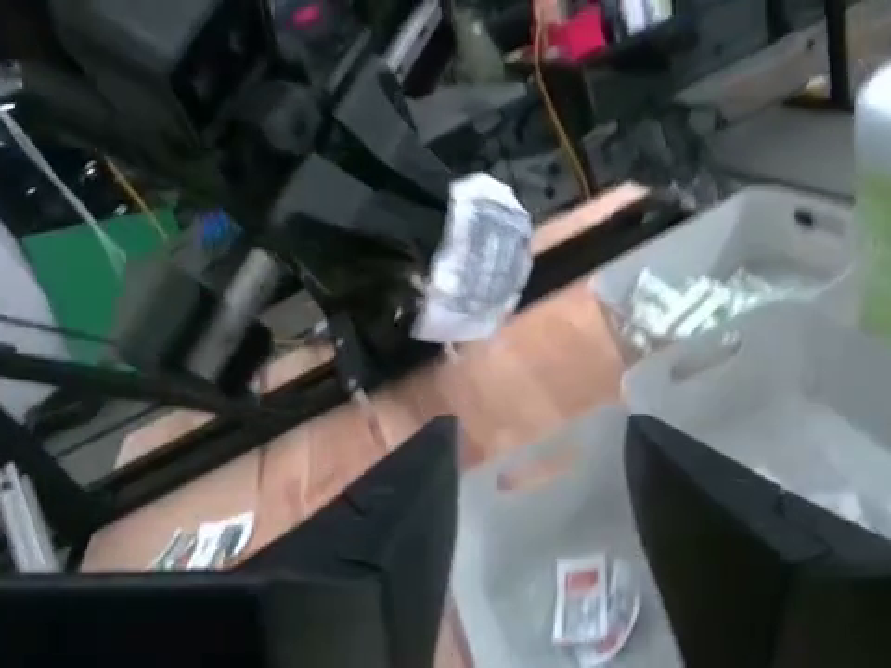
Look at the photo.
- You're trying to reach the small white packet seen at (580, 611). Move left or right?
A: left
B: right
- B
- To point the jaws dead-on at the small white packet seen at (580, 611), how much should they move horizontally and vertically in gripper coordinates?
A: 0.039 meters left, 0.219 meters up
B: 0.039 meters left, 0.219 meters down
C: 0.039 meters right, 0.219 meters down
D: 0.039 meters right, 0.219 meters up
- C
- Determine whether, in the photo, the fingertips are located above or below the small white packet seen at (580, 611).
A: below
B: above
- B
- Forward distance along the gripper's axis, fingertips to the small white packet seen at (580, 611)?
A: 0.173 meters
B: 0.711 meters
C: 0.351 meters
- A
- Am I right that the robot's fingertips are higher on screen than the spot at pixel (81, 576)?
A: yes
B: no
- A
